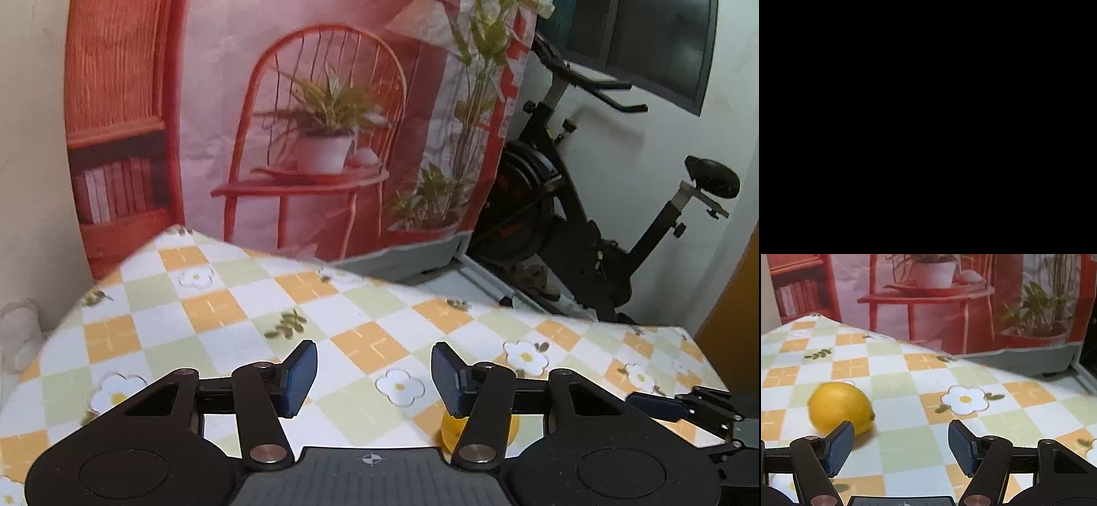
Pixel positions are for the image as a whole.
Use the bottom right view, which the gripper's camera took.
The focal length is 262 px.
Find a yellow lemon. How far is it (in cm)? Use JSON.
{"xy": [840, 408], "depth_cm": 23.4}
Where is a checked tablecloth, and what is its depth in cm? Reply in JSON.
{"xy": [983, 424], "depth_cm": 26.2}
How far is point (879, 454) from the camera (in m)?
0.24
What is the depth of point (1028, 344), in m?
0.96
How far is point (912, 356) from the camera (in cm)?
40.2
